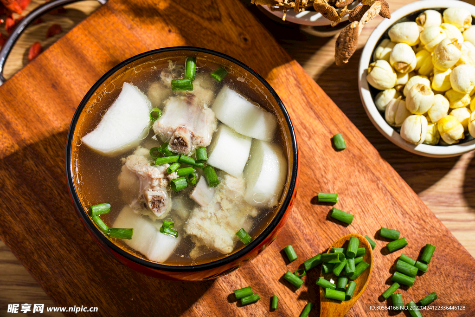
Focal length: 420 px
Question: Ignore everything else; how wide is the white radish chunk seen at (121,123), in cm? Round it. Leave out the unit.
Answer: 3

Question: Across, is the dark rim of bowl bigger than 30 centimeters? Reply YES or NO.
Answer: NO.

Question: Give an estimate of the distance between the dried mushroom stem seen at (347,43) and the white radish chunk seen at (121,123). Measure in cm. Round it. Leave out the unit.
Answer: 15

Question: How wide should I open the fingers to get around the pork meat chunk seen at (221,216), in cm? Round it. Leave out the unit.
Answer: 4

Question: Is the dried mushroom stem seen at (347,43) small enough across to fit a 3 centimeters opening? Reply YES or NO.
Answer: YES.

